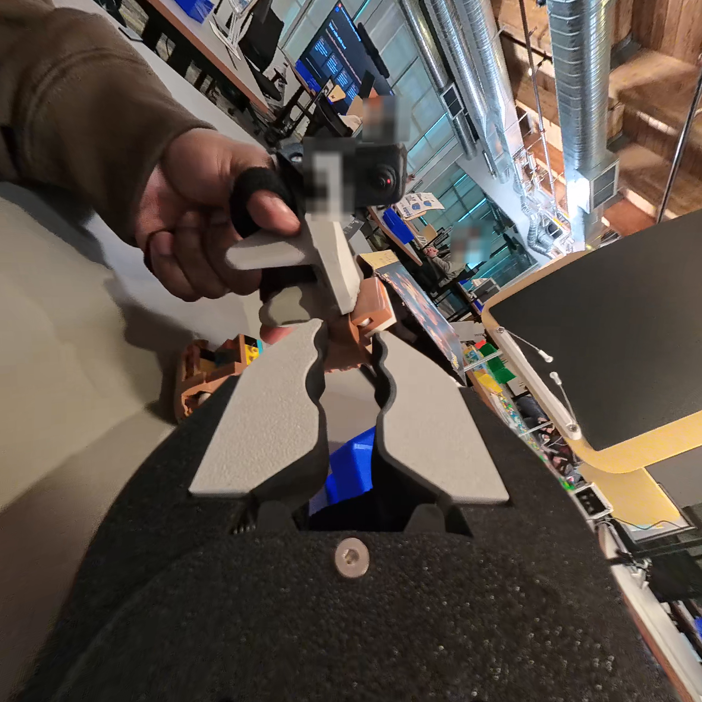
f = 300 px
Say the depth of the spot at pixel (238,196). I need it in cm. Answer: ~15 centimetres
Say the depth of the spot at pixel (361,463). I need it in cm. Answer: ~21 centimetres
Say the depth of the spot at pixel (135,600). I need it in cm. Answer: ~4 centimetres
Say the depth of the spot at pixel (636,448). I need it in cm. Answer: ~43 centimetres
Say the depth of the spot at pixel (315,535). I need it in cm. Answer: ~5 centimetres
Say the depth of the spot at pixel (509,114). I need it in cm. Answer: ~487 centimetres
Would you say the spot at pixel (318,46) lies more than 730 centimetres from where the camera is? Reply YES or NO. Answer: NO
Find the real distance, not the image one, between the spot at pixel (318,46) and the spot at pixel (636,448). I need it in cm. Answer: ~645 centimetres
